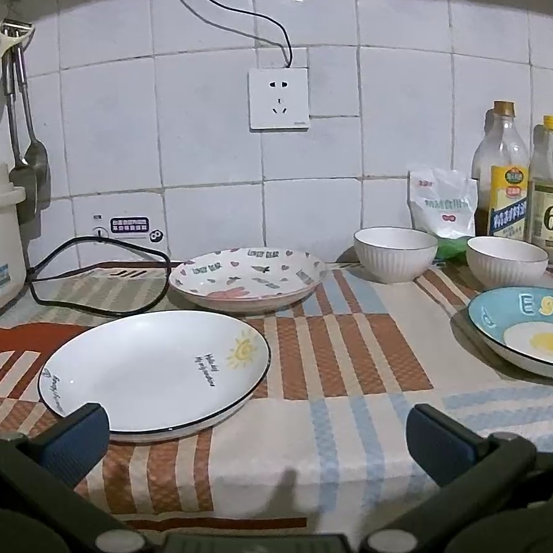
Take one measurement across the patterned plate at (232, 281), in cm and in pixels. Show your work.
Physical size ~ 19.0 cm
Edges: (170, 282), (322, 279)
Apparent size = sqrt((322 - 170)**2 + (282 - 279)**2) = 152 px
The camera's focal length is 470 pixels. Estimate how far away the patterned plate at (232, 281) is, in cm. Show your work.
Distance = focal length * physical size / apparent size = 470 * 19.0 / 152 = 58.8 cm
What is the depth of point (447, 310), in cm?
51.2
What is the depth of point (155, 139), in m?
0.649
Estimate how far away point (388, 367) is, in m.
0.414
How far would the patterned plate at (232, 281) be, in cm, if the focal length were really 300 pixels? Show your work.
Distance = focal length * physical size / apparent size = 300 * 19.0 / 152 = 37.5 cm
